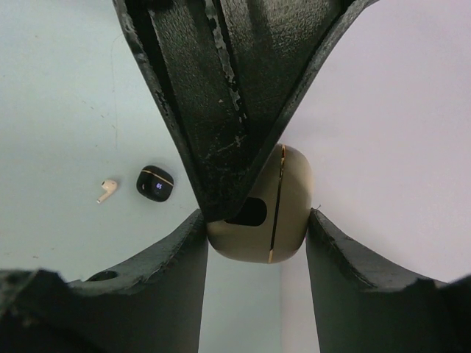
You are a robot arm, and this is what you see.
| the tiny black earbud at (156, 183) range from camera | 433 millimeters |
| the tiny black earbud at (156, 183) est. width | 48 millimeters |
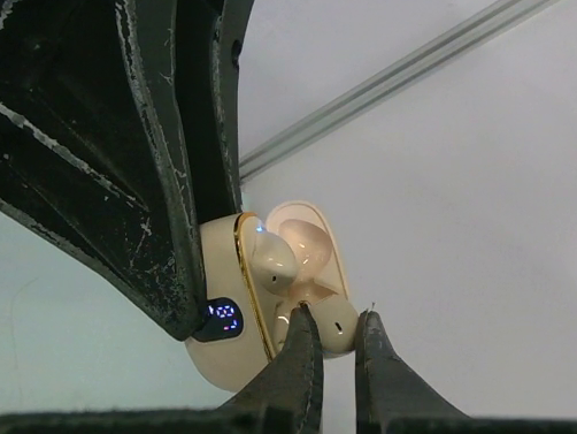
| the earbud at (274, 266) range from camera | 141 millimeters |
| the earbud at (274, 266) est. width | 14 millimeters |
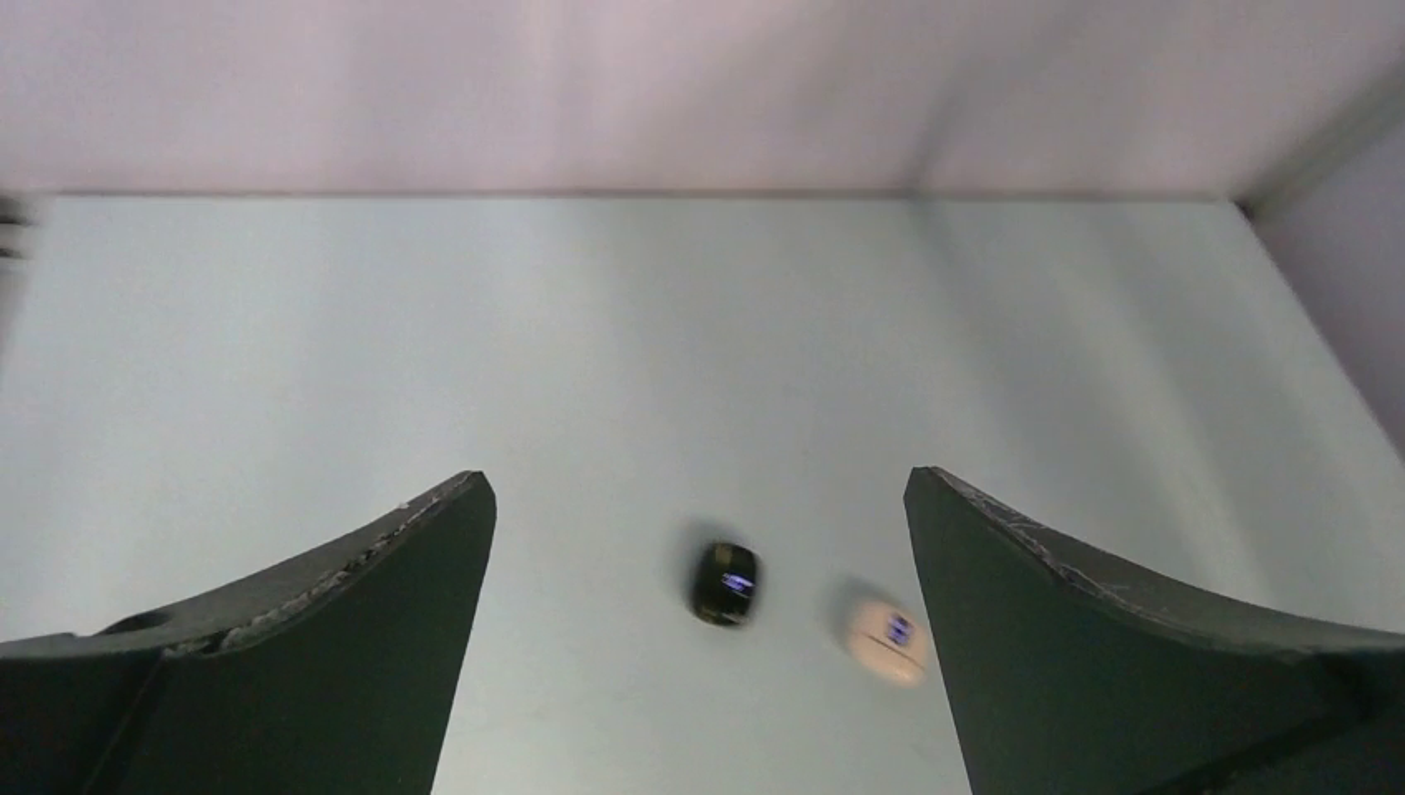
| the cream charging case range from camera | 478 millimeters |
| the cream charging case est. width | 56 millimeters |
